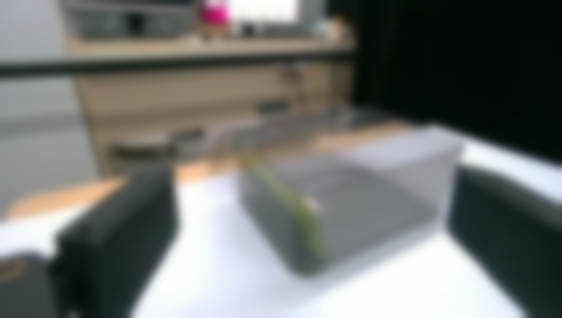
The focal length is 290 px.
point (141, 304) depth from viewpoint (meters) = 0.25
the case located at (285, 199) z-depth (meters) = 0.25
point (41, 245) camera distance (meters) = 0.31
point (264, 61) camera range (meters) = 1.20
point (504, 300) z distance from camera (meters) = 0.26
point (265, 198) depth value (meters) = 0.29
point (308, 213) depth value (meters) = 0.24
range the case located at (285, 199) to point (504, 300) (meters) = 0.22
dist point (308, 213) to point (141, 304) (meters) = 0.16
